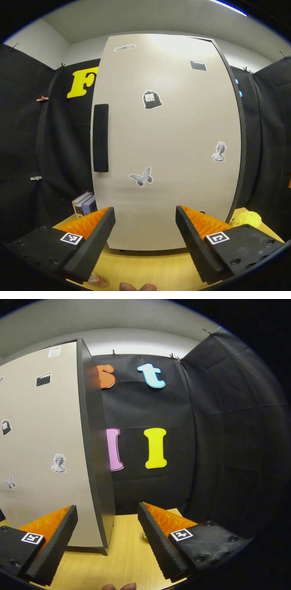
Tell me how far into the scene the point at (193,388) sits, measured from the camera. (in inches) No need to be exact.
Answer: about 32 inches
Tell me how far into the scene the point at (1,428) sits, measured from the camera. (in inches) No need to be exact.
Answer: about 7 inches
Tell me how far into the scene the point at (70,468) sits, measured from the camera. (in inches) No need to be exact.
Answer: about 9 inches
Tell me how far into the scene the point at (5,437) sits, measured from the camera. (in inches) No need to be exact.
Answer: about 7 inches
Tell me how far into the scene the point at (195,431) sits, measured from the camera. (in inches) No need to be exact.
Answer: about 34 inches
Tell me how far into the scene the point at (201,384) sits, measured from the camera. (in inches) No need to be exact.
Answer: about 29 inches
